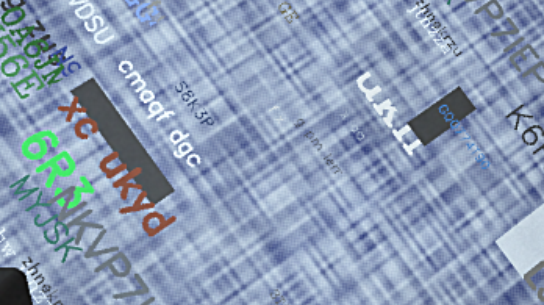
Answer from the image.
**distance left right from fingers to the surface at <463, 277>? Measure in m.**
For the surface at <463, 277>: 0.071 metres right.

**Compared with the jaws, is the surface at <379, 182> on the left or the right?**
Pretty sure it's right.

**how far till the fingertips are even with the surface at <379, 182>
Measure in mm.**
Around 166 millimetres to go.

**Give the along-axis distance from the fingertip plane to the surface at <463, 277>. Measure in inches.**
Something like 5.7 inches.

